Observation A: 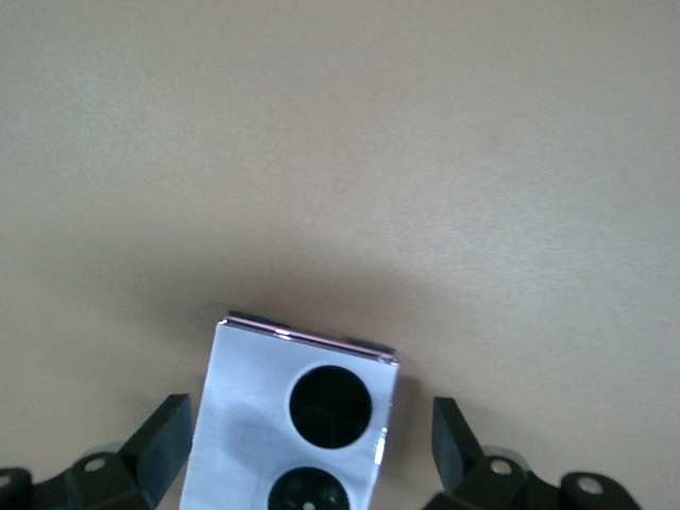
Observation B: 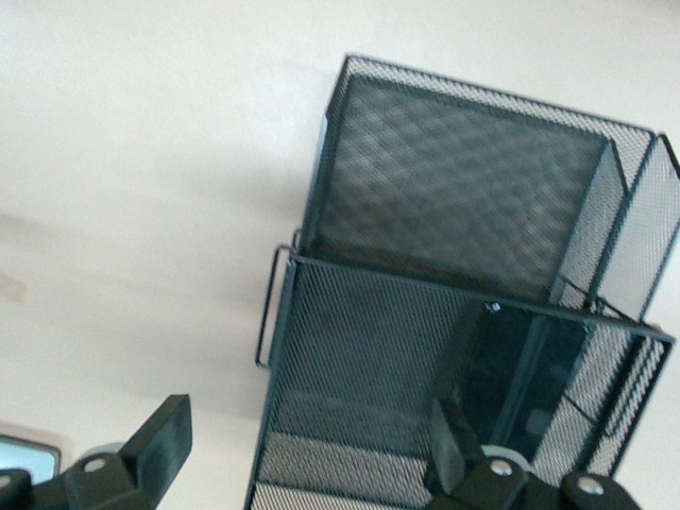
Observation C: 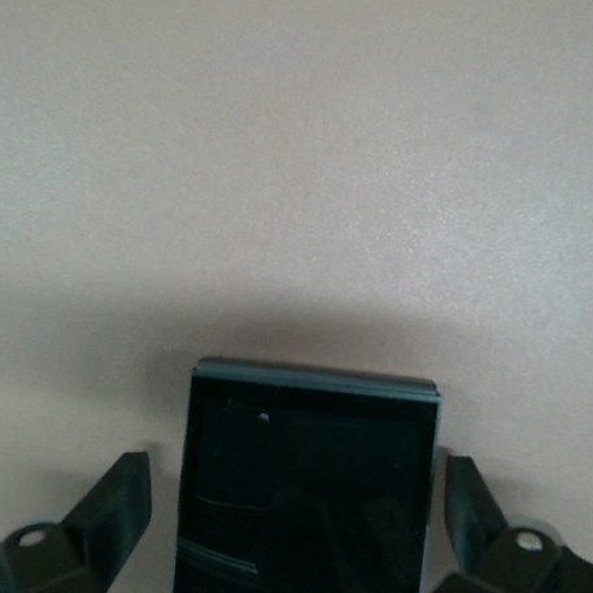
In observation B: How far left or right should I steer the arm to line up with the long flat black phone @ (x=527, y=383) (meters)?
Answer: right by 0.139
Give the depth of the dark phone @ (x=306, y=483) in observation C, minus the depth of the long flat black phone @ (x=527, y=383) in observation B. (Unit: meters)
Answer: -0.142
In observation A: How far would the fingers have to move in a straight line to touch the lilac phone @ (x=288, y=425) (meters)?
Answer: 0.013
